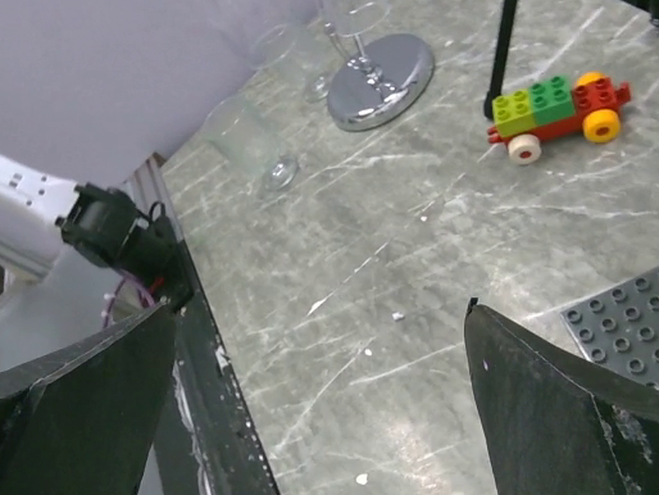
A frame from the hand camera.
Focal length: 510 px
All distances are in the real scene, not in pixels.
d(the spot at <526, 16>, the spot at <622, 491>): 60.6 cm
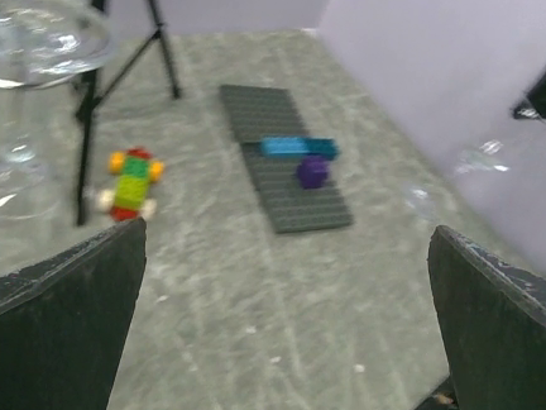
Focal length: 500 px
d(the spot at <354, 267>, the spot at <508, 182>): 37.6 cm
